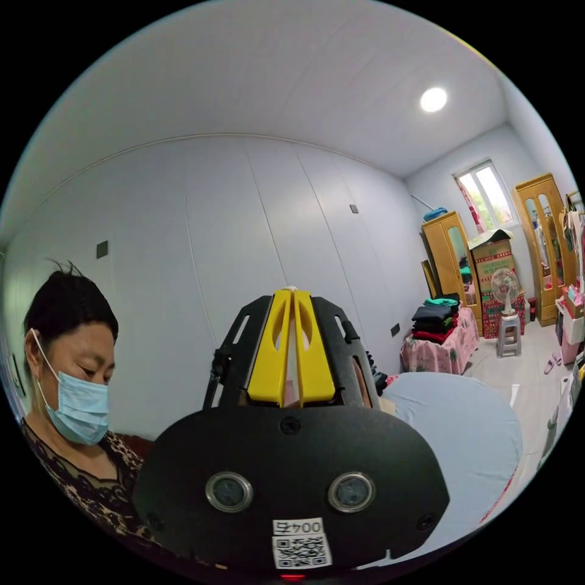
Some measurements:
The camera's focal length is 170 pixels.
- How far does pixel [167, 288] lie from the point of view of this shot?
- Approximately 93 centimeters
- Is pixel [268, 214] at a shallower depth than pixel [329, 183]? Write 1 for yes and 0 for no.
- 1
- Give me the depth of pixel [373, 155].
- Approximately 207 centimeters
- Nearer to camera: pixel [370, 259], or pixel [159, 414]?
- Pixel [159, 414]
